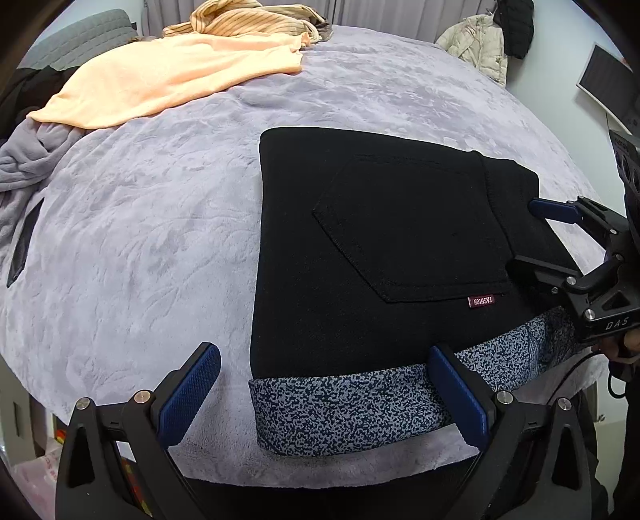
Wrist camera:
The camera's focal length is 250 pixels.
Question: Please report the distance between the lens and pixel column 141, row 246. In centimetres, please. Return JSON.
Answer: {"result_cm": 16.2}

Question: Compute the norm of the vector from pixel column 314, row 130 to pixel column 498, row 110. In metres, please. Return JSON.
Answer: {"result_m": 0.599}

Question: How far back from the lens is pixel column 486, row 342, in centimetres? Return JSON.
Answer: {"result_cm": 10.8}

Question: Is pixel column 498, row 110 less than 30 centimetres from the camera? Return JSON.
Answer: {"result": false}

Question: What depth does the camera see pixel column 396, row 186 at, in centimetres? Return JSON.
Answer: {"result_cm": 13.9}

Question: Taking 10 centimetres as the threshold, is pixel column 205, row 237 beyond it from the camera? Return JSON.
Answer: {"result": true}

